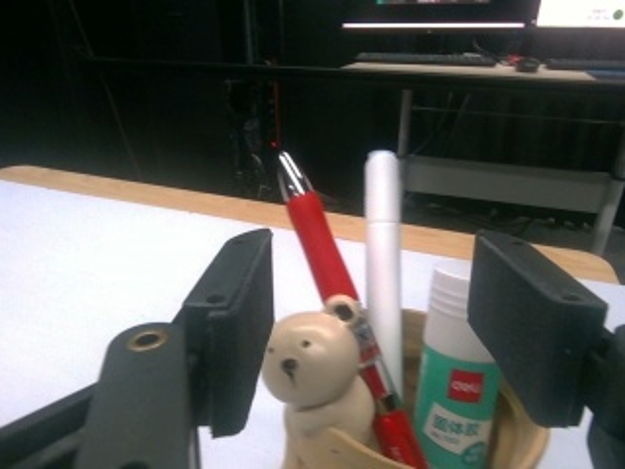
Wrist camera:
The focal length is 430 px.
Find the glue stick. Give the pixel, then the depth in cm.
=> 454,385, 13 cm
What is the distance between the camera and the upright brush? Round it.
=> no upright brush in view
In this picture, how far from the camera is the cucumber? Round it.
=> no cucumber in this image
